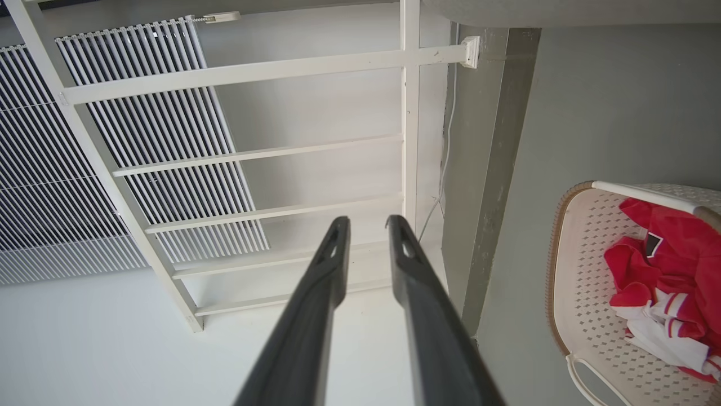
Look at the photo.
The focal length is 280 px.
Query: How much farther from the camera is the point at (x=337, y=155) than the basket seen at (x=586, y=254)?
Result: Approximately 62.8 cm
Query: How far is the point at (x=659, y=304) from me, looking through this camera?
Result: Approximately 33.5 cm
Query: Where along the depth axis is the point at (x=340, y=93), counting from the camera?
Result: Approximately 93.4 cm
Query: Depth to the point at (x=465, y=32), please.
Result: Approximately 72.0 cm
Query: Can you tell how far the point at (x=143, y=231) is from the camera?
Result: Approximately 82.4 cm
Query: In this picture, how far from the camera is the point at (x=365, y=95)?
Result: Approximately 94.7 cm
